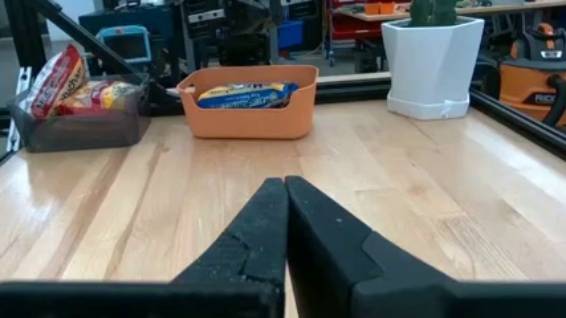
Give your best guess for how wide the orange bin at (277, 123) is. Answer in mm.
185 millimeters
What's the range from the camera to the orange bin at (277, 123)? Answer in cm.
59.5 centimeters
